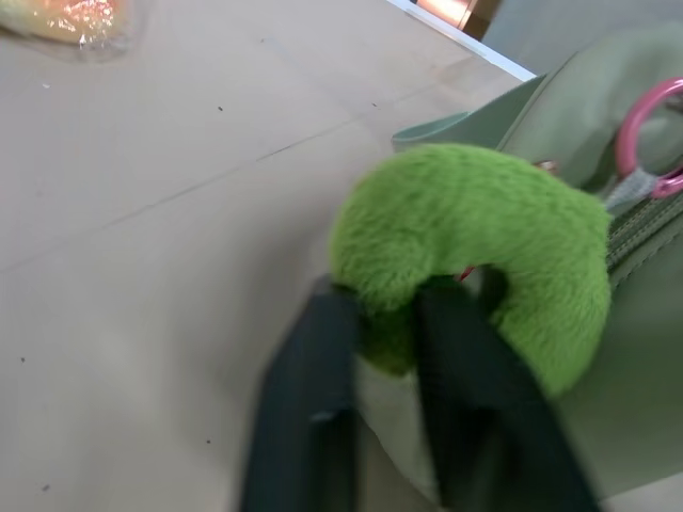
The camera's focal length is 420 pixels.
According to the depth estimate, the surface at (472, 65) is 57 cm from the camera.
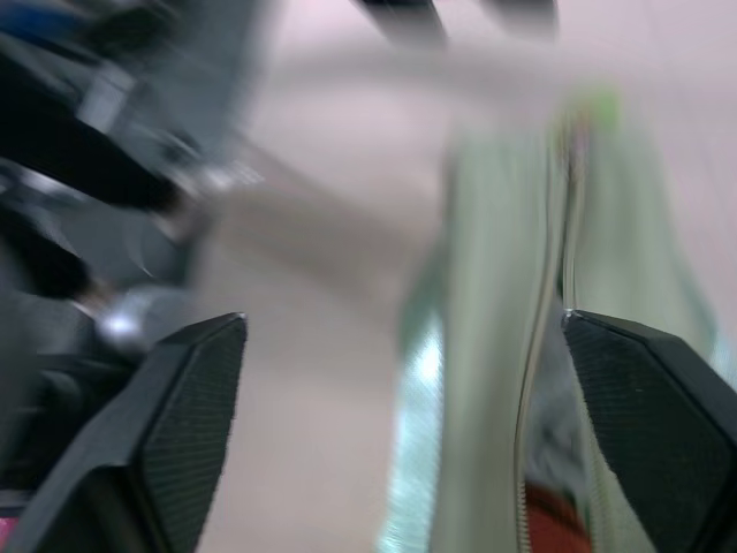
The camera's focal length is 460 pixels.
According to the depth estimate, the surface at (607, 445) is 8 cm from the camera.
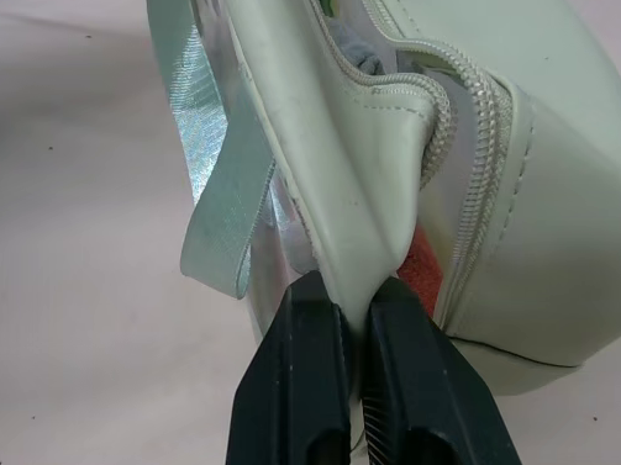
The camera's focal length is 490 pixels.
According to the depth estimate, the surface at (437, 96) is 8 cm from the camera.
